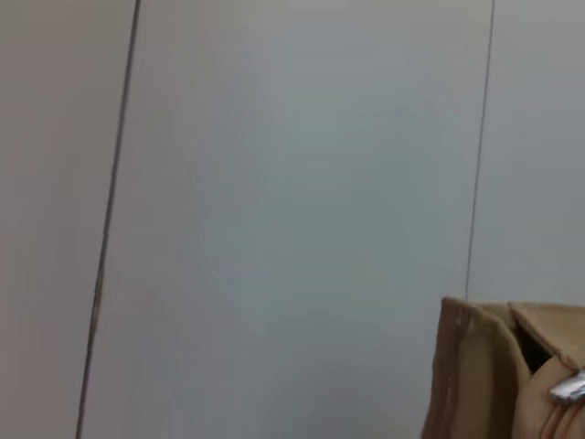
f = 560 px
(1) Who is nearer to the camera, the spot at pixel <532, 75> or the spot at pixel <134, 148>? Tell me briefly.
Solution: The spot at pixel <134, 148>.
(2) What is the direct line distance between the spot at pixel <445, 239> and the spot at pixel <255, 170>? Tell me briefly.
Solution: Around 0.239 m.
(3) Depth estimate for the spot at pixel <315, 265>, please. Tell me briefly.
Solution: Maybe 0.516 m.
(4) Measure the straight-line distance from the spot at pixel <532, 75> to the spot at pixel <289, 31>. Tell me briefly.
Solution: ~0.337 m
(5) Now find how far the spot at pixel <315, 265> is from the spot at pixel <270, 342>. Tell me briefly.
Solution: approx 0.081 m
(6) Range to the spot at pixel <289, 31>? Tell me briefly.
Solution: 0.496 m from the camera.
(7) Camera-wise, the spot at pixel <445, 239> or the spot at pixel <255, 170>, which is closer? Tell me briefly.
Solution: The spot at pixel <255, 170>, by the look of it.
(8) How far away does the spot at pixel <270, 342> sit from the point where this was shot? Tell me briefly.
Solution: Depth: 0.492 m.
